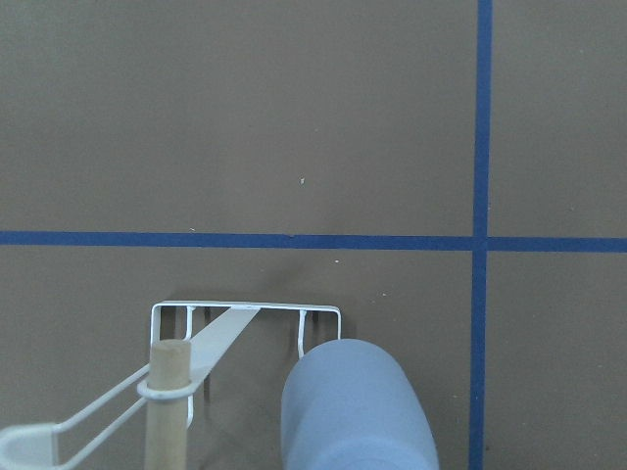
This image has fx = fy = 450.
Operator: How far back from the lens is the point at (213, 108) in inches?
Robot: Approx. 13.7 in.
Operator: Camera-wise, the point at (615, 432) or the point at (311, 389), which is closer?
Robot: The point at (311, 389).
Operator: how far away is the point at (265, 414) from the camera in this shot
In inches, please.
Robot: Approx. 13.5 in.
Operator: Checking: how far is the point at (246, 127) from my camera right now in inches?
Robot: Approx. 13.7 in.
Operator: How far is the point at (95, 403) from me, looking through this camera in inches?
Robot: Approx. 13.7 in.
